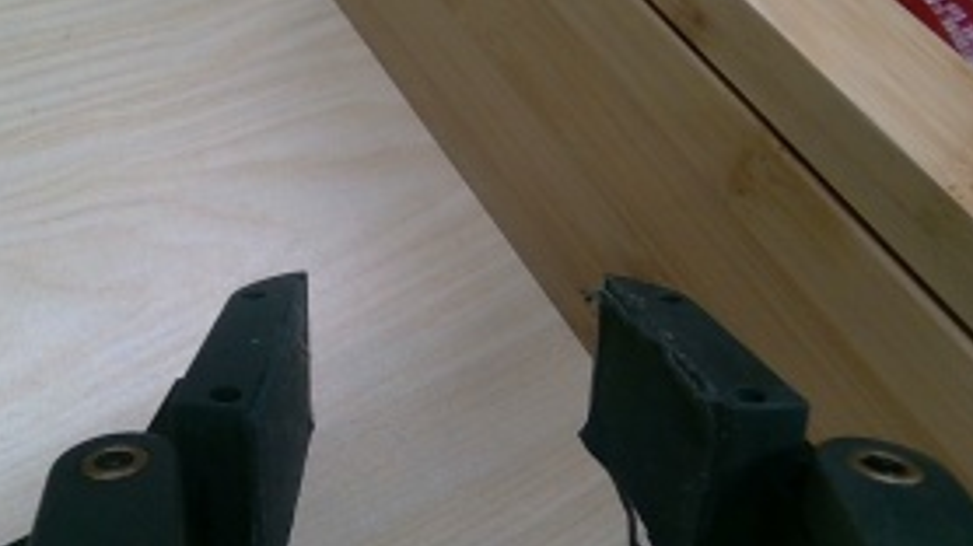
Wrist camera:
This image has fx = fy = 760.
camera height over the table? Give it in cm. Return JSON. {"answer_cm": 15.0}
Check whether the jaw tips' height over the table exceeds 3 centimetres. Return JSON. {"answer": true}
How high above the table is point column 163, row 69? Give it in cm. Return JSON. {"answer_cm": 0.0}
